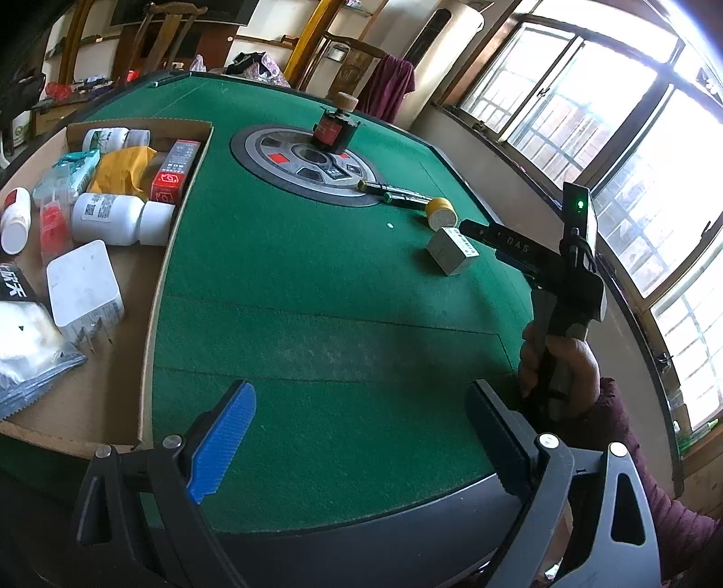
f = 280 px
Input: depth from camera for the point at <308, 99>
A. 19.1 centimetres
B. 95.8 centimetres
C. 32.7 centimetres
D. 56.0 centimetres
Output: D
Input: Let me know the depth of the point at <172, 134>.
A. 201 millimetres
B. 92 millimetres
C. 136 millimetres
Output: A
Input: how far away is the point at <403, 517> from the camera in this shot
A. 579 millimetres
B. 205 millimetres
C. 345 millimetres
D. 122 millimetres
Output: D
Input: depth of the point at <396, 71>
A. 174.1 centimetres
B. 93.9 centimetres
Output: B
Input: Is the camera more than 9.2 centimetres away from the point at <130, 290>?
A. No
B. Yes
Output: B
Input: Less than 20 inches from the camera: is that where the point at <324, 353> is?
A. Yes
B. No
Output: A
